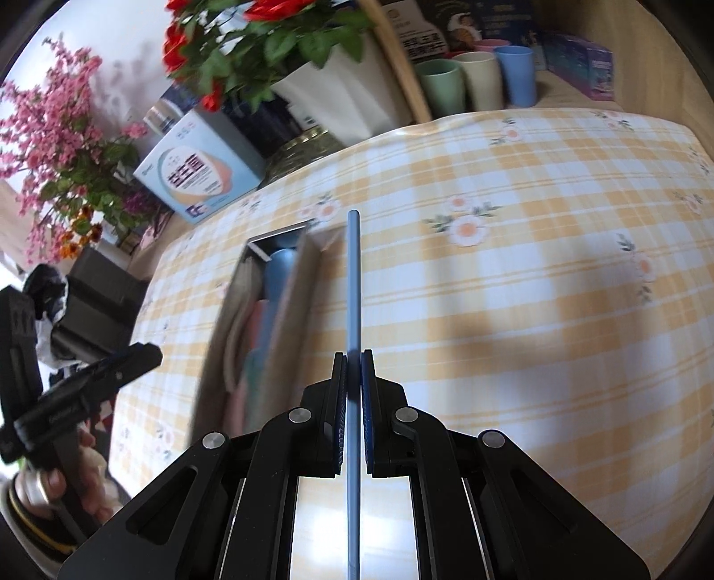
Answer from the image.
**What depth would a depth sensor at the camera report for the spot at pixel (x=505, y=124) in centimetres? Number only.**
26.8

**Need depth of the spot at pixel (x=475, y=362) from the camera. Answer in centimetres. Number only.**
17.6

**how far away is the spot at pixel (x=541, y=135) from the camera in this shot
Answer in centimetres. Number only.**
24.2

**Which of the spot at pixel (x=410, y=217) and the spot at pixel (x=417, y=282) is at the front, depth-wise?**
spot at pixel (x=417, y=282)

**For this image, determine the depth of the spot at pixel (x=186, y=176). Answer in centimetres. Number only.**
50.3

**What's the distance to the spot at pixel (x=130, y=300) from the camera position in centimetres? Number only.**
65.8

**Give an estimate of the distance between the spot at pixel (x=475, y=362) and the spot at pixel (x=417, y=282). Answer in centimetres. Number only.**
8.5

